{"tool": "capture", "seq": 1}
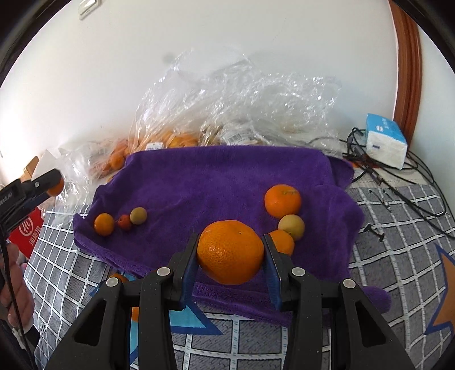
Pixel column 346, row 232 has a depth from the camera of 13 cm.
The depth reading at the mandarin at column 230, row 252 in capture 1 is 9 cm.
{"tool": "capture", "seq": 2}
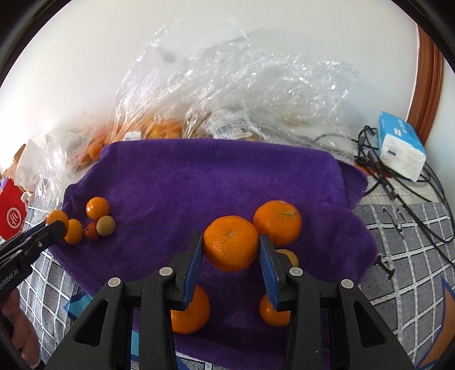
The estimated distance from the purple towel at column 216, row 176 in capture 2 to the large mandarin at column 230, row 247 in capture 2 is 12 cm.
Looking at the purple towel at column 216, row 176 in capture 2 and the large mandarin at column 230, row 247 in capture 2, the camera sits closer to the large mandarin.
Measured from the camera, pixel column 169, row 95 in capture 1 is 30 cm away.
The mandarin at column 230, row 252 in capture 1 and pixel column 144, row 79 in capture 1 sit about 43 cm from each other.
